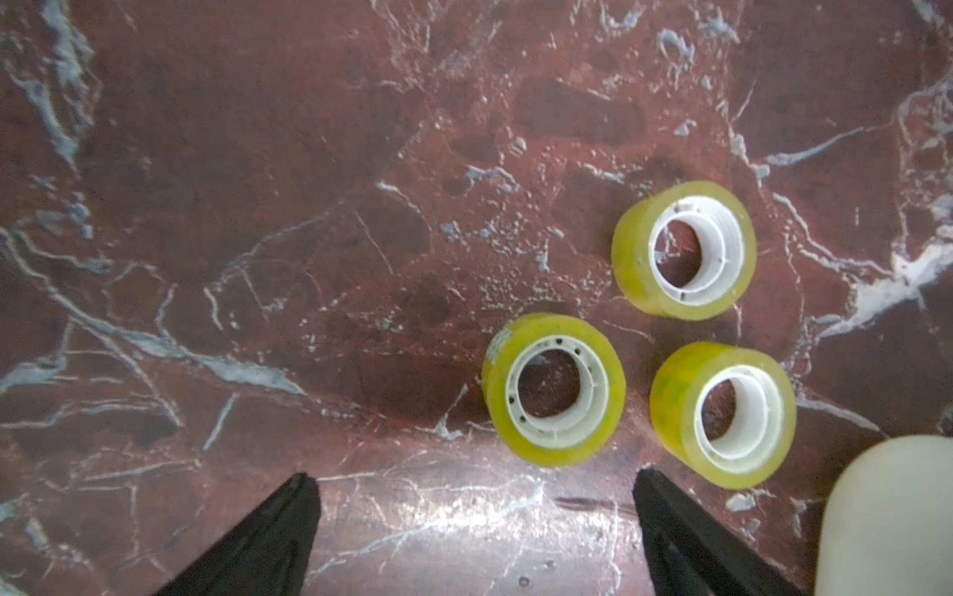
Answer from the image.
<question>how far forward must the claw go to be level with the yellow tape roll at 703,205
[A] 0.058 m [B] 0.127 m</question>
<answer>[A] 0.058 m</answer>
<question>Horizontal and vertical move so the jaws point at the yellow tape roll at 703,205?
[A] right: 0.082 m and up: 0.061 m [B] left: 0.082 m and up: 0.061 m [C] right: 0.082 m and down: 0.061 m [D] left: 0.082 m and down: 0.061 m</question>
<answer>[A] right: 0.082 m and up: 0.061 m</answer>
